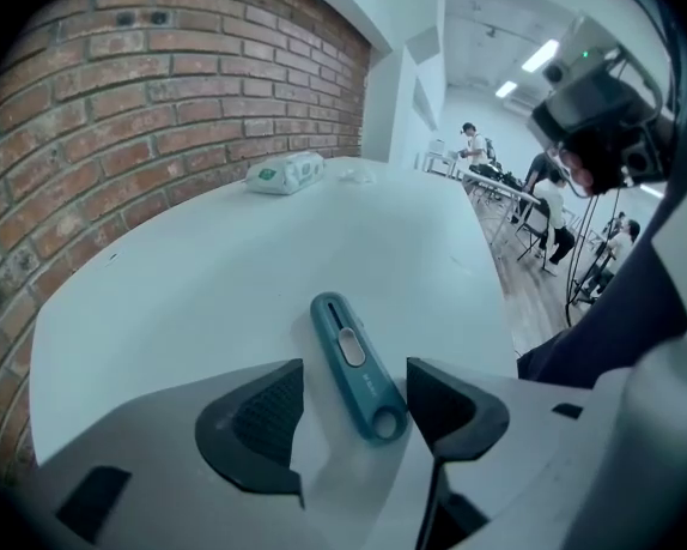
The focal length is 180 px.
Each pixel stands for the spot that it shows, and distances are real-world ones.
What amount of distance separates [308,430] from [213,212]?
342 millimetres

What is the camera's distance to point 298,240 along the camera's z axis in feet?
0.705

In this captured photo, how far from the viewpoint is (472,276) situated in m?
0.183

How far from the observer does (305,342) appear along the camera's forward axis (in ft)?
0.399

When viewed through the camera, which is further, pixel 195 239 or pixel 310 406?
pixel 195 239

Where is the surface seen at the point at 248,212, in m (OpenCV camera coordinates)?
(-0.155, -0.101, 0.269)

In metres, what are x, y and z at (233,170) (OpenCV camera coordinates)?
(-0.302, -0.285, 0.415)

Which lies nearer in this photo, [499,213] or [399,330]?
[399,330]

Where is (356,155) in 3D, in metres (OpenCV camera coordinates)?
(0.071, -0.725, 0.974)

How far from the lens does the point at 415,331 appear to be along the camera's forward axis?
0.131 m

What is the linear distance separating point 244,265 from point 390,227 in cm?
19.8

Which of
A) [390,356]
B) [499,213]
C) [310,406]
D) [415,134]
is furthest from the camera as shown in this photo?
[499,213]

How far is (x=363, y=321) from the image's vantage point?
0.137m

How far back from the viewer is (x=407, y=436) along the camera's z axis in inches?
3.10

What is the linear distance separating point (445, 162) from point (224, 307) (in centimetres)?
397.5

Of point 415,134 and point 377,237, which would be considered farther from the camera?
point 415,134

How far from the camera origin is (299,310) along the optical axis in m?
0.141

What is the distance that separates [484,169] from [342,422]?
227.3cm

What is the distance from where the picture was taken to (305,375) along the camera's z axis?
105mm

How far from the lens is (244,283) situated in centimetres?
15.8

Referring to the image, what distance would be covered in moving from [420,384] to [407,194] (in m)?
0.408

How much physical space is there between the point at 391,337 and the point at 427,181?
0.607 metres

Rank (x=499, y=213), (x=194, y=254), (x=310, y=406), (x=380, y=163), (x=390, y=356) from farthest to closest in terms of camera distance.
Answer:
(x=499, y=213), (x=380, y=163), (x=194, y=254), (x=390, y=356), (x=310, y=406)
